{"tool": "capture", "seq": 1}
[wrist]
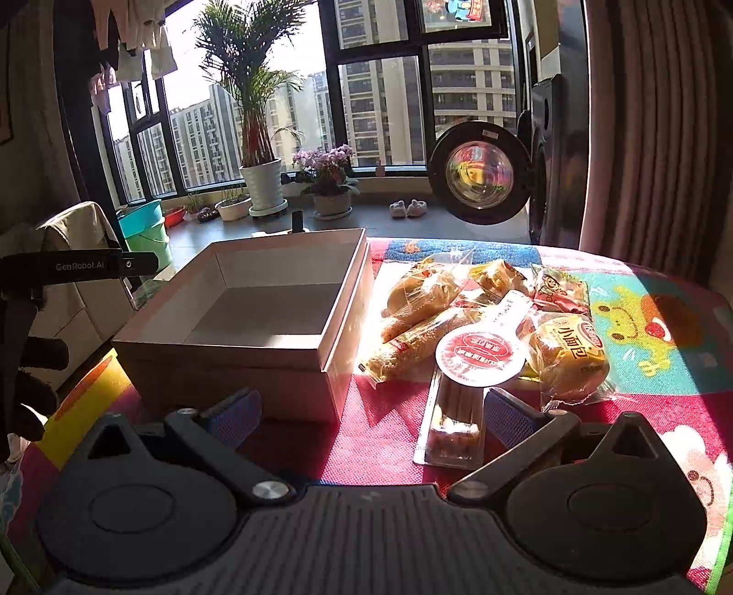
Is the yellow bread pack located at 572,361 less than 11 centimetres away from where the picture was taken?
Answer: No
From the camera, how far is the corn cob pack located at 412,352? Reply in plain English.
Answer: The corn cob pack located at 412,352 appears at a camera distance of 25.8 centimetres.
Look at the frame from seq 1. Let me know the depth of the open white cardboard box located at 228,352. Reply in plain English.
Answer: In camera coordinates, the open white cardboard box located at 228,352 has a depth of 20.6 centimetres.
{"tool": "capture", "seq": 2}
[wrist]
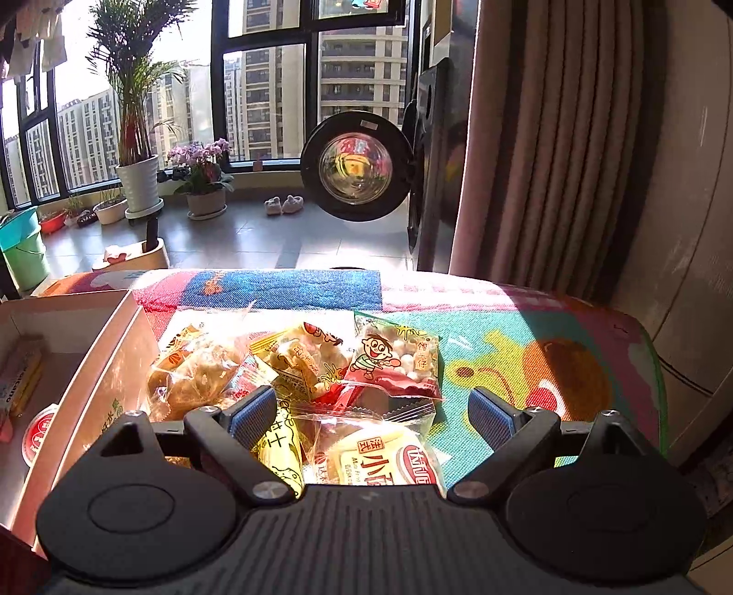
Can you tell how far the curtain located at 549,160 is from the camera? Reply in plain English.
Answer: Looking through the camera, the curtain located at 549,160 is about 41.3 centimetres away.
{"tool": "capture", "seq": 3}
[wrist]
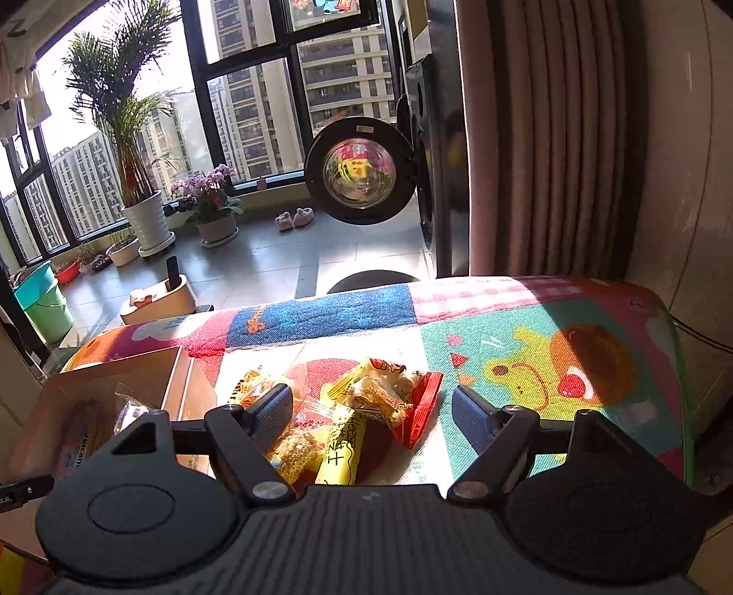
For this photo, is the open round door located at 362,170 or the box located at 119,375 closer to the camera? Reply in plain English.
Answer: Out of the open round door located at 362,170 and the box located at 119,375, closest to the camera is the box.
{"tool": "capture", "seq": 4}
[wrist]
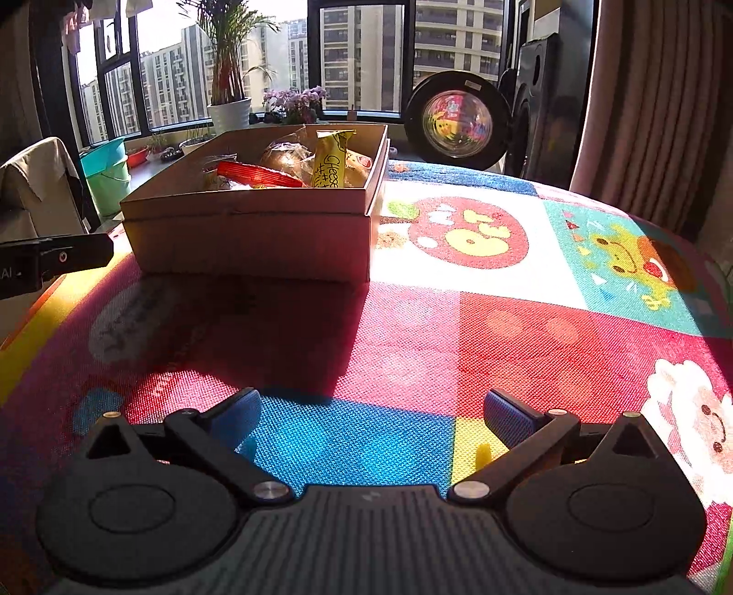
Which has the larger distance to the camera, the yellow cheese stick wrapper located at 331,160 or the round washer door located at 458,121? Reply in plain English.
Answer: Between the yellow cheese stick wrapper located at 331,160 and the round washer door located at 458,121, the greater distance from the camera belongs to the round washer door.
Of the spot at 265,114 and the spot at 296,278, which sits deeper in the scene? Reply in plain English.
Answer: Comparing the spot at 296,278 and the spot at 265,114, the more distant object is the spot at 265,114.
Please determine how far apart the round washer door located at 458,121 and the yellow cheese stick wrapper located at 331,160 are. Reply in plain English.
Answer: A string stretched from the round washer door located at 458,121 to the yellow cheese stick wrapper located at 331,160 would measure 141.9 centimetres.
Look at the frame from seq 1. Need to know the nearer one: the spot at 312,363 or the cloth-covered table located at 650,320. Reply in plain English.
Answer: Measured from the camera, the closer of the spot at 312,363 and the cloth-covered table located at 650,320 is the spot at 312,363.
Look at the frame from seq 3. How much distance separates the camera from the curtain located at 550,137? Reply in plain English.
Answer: The scene depth at the curtain located at 550,137 is 41.3 centimetres.
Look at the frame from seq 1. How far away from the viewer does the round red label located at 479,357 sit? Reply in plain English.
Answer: The distance from the camera to the round red label located at 479,357 is 21.8 centimetres.
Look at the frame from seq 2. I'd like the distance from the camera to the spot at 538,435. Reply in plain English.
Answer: The distance between the lens and the spot at 538,435 is 7.6 centimetres.
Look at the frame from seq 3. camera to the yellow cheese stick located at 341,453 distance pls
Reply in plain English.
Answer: The estimated depth of the yellow cheese stick located at 341,453 from the camera is 20.9 centimetres.
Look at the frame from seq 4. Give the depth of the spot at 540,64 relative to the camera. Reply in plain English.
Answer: Measured from the camera, the spot at 540,64 is 73.8 centimetres away.
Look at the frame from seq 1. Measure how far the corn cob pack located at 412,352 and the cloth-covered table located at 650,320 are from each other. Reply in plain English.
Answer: The real-world distance between the corn cob pack located at 412,352 and the cloth-covered table located at 650,320 is approximately 26.1 centimetres.
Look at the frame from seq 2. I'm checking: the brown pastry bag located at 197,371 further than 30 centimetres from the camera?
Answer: No
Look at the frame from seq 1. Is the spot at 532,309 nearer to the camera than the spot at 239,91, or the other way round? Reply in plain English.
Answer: Of the two, the spot at 239,91 and the spot at 532,309, the one nearest the camera is the spot at 532,309.
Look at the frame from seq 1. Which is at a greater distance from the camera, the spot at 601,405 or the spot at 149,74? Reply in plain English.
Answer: Of the spot at 601,405 and the spot at 149,74, the one with the larger depth is the spot at 149,74.
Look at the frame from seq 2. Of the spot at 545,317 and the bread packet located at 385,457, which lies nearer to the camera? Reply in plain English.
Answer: The spot at 545,317 and the bread packet located at 385,457 differ in depth, and the closer of them is the bread packet located at 385,457.
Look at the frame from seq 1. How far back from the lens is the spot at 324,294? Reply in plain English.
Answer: The depth of the spot at 324,294 is 36.9 centimetres.
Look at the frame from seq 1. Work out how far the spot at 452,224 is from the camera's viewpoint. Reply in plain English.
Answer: The distance from the camera to the spot at 452,224 is 195.3 centimetres.
